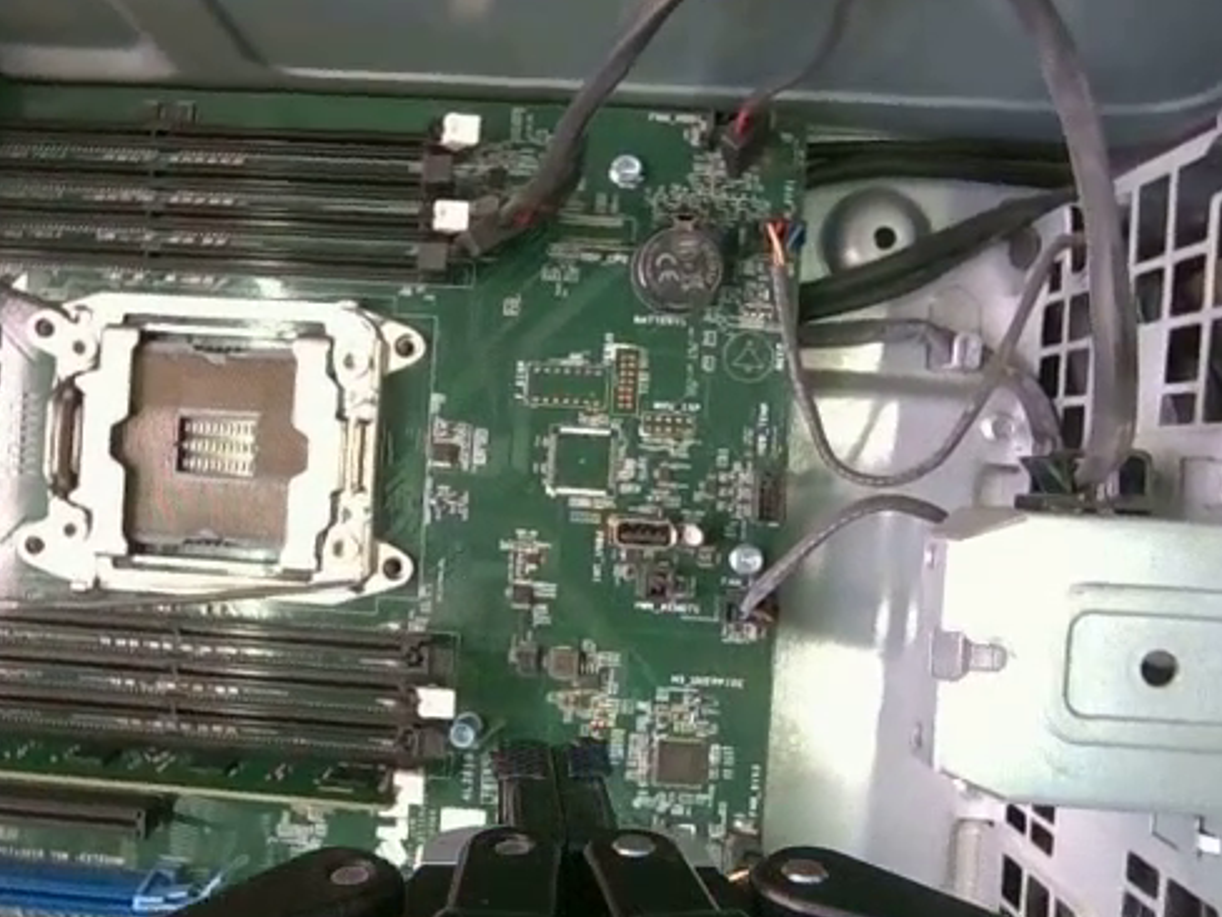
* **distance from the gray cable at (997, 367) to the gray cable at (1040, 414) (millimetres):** 22
